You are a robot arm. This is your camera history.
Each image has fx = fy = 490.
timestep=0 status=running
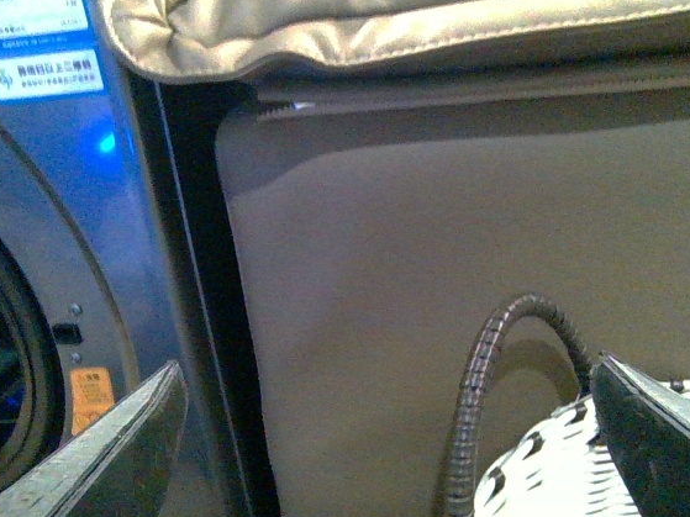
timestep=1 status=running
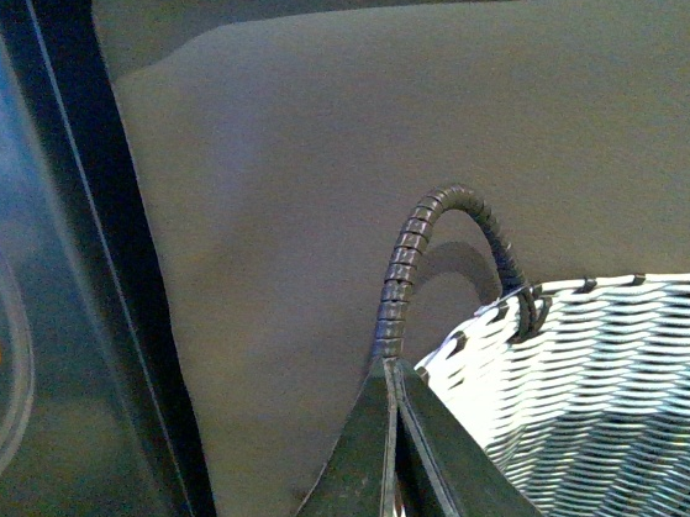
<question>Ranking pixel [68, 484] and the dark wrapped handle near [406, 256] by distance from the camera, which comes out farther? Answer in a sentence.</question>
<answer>For pixel [68, 484] versus the dark wrapped handle near [406, 256], the deeper object is pixel [68, 484].</answer>
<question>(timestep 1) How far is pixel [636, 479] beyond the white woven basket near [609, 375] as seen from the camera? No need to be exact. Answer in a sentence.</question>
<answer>The depth of pixel [636, 479] minus the depth of the white woven basket near [609, 375] comes out to 57 mm.</answer>
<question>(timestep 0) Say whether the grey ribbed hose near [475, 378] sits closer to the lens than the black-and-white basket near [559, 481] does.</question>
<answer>Yep</answer>
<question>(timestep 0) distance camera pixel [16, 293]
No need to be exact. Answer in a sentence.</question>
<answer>From where the picture was taken, pixel [16, 293] is about 322 mm away.</answer>
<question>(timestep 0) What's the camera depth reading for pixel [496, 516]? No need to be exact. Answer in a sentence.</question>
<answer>Pixel [496, 516] is at a depth of 217 mm.</answer>
